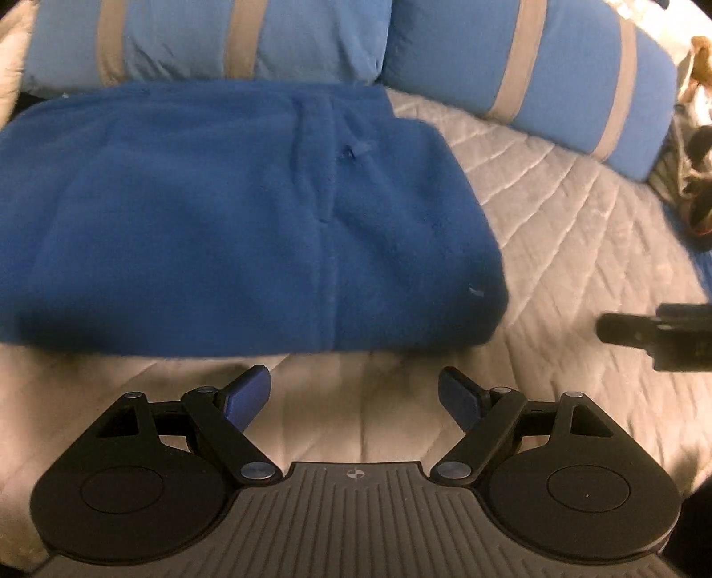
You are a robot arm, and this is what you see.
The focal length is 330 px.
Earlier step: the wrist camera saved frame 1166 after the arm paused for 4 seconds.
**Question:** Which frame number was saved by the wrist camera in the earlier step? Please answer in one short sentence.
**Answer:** The wrist camera saved frame 1166.

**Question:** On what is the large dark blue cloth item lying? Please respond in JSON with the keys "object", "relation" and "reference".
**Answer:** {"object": "dark blue cloth item", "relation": "on", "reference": "beige quilted surface"}

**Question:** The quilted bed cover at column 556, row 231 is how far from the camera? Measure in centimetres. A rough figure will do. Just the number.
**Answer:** 34

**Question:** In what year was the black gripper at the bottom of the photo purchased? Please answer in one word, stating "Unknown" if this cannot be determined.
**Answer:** Unknown

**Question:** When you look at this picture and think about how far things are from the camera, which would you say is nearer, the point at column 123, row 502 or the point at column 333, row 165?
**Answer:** point at column 123, row 502

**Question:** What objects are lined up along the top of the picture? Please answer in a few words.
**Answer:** Blue cushions with tan stripes

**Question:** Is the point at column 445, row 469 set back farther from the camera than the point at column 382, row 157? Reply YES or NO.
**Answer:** NO

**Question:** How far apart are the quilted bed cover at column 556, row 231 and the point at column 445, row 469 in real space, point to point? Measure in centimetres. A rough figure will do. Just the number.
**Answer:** 38

